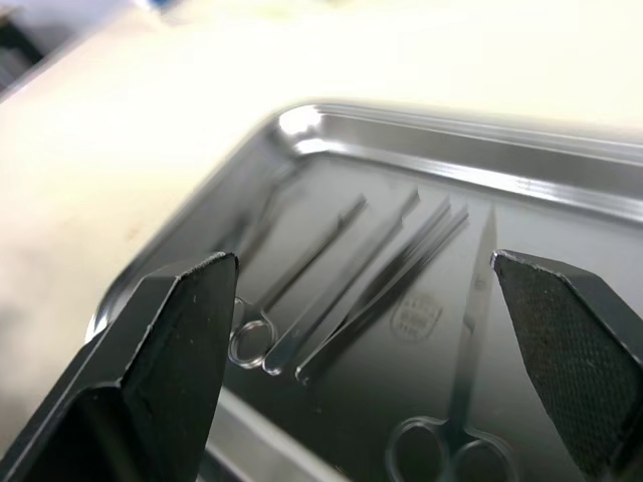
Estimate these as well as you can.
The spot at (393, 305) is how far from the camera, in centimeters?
~17.7 cm.

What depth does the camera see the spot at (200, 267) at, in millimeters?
~77 mm.

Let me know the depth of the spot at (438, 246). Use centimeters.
~18.7 cm.

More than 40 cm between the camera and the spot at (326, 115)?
No.

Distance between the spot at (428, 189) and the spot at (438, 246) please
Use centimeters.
~3.4 cm.

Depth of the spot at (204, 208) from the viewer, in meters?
~0.241 m.

